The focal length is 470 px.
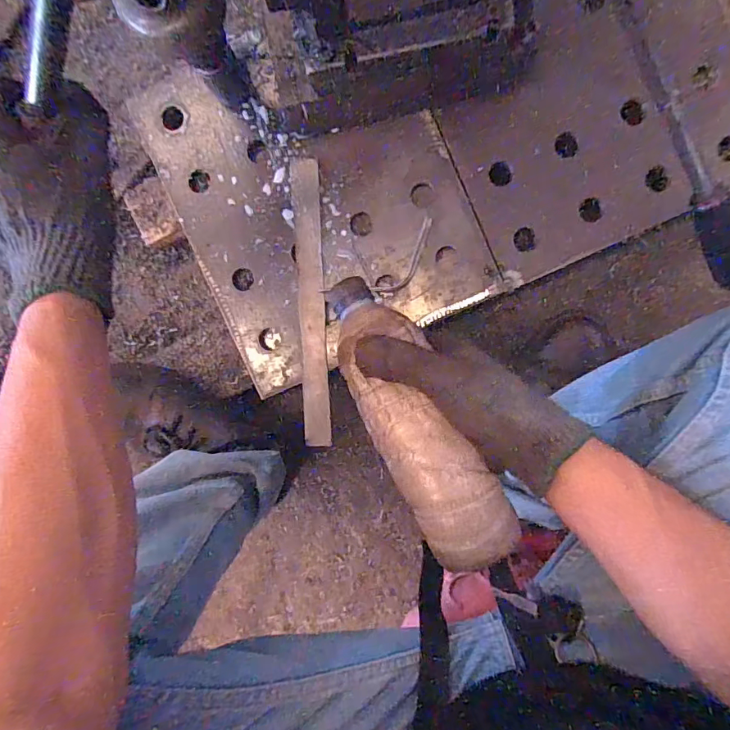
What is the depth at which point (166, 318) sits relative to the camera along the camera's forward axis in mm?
666

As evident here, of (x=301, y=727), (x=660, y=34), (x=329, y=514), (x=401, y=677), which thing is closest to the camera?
(x=301, y=727)

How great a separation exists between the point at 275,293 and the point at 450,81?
29.2 cm

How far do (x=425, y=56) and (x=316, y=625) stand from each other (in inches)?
28.89

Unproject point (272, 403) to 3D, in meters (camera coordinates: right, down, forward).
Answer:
(-0.117, 0.050, 0.601)

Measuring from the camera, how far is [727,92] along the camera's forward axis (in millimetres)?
504

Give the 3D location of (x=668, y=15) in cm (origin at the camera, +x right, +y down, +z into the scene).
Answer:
(31.4, -36.0, 49.7)

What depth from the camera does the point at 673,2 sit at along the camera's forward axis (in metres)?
0.50

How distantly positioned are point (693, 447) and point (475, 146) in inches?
14.77

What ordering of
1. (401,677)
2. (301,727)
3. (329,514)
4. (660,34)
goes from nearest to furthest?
(301,727)
(401,677)
(660,34)
(329,514)

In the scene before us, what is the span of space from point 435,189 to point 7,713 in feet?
1.72

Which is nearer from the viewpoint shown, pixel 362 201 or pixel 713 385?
pixel 713 385

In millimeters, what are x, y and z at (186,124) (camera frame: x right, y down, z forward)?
(-199, -268, 548)

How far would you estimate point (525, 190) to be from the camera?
20.36 inches

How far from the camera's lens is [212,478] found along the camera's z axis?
47.7 cm

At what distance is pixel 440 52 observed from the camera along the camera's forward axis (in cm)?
50.2

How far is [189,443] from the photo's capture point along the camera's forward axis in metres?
0.53

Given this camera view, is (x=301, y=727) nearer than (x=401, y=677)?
Yes

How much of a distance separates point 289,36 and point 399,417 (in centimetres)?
43.1

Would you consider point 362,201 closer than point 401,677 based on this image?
No

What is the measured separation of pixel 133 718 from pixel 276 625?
48.6 cm

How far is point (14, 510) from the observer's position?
231mm

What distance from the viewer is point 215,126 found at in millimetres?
546
